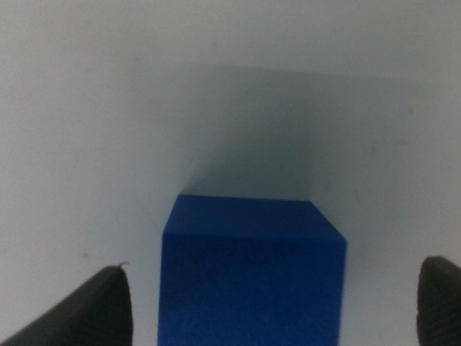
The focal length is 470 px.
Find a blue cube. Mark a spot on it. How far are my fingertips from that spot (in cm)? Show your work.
Where the fingertips would meet: pixel (279, 290), depth ≈ 11.9 cm
Blue cube: pixel (253, 251), depth ≈ 12.1 cm
Ahead = object depth - fingertip depth = 12.1 - 11.9 = 0.2 cm
Right of the fingertips ≈ -0.7 cm
Down from the fingertips ≈ -0.9 cm
Total distance = sqrt(ahead^2 + right^2 + down^2) = sqrt(0.2^2 + (-0.7)^2 + (-0.9)^2) = 1.2 cm
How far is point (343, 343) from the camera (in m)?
0.182
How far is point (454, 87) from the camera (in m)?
0.168
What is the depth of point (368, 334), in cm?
18.2
